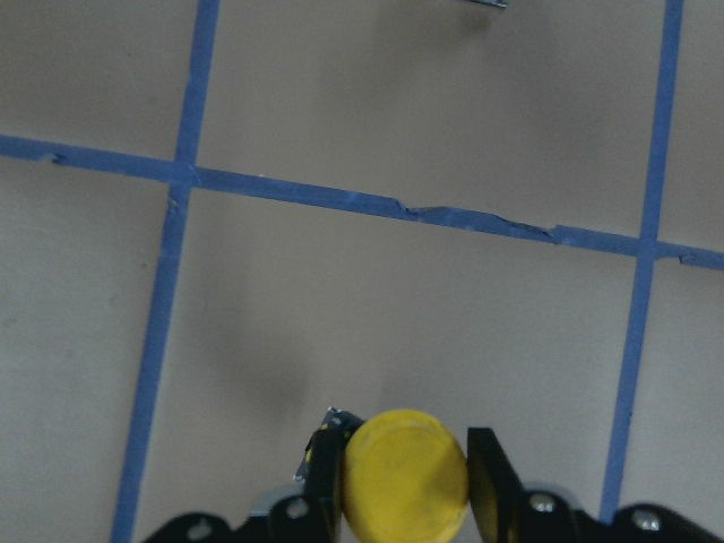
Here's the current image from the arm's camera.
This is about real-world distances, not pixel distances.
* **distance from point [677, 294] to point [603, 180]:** 7 centimetres
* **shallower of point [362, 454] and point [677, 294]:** point [362, 454]
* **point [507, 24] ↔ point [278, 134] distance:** 13 centimetres
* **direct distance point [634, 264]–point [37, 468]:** 31 centimetres
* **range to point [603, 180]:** 27 centimetres
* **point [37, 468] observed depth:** 24 centimetres
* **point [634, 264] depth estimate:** 27 centimetres
